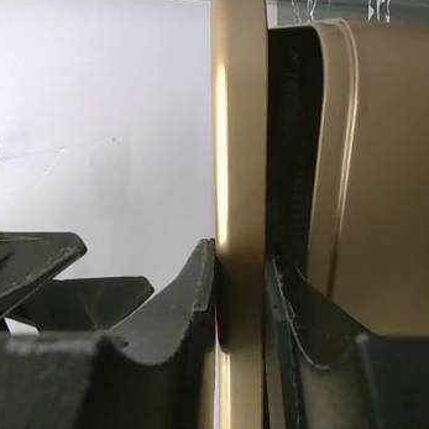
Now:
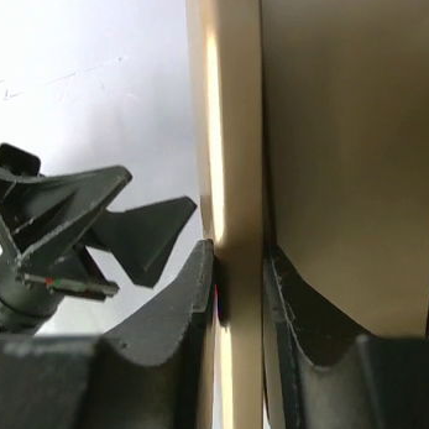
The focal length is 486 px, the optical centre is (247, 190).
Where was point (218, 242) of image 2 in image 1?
moved
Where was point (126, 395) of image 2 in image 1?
on the gripper
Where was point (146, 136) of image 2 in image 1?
[131, 217]
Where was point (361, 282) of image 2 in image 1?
hidden
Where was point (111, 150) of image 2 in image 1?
[93, 226]
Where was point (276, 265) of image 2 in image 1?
on the gripper
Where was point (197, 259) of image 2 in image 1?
on the gripper
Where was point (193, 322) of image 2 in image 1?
on the gripper
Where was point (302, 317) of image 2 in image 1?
on the gripper
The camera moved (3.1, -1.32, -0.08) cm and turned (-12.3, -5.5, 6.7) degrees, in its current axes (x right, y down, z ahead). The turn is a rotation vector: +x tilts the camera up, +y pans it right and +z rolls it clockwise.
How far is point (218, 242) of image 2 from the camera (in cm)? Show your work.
Same point in image 1: it moved, so can't triangulate
Depth by eye ≈ 12.6 cm
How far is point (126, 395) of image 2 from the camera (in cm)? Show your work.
Same point in image 1: it moves with the camera, so can't triangulate
Depth by eye ≈ 4.4 cm
